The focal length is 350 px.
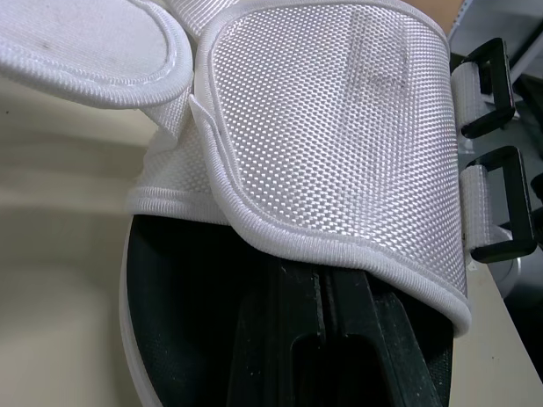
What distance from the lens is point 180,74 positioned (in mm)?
91

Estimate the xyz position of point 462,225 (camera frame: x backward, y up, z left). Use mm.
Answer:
(-105, -7, -59)

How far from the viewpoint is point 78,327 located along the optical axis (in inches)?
3.75

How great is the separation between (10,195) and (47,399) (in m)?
0.065

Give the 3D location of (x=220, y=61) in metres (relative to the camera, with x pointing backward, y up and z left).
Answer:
(-0.108, 0.044, 0.015)

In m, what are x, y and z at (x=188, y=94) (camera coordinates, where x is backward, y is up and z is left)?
(-0.096, 0.030, 0.023)

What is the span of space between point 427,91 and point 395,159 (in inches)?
1.21

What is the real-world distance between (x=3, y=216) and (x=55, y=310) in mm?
37

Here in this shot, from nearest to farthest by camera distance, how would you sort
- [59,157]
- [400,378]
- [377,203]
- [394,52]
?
[400,378]
[377,203]
[394,52]
[59,157]

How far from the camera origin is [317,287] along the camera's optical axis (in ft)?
0.209

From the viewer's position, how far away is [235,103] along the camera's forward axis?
0.091m

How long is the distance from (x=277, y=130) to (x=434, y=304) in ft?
0.177

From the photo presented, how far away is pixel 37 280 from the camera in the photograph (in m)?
0.099

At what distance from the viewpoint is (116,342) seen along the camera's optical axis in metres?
0.096

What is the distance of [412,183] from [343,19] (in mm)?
55

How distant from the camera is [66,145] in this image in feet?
0.436

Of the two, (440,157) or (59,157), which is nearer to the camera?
(440,157)

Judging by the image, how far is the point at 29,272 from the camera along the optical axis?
0.328ft

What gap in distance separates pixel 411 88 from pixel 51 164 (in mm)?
123

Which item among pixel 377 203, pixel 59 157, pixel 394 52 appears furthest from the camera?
pixel 59 157

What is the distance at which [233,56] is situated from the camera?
0.327 ft

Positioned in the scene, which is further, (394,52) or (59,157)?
(59,157)

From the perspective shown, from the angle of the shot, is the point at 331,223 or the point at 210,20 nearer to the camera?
the point at 331,223
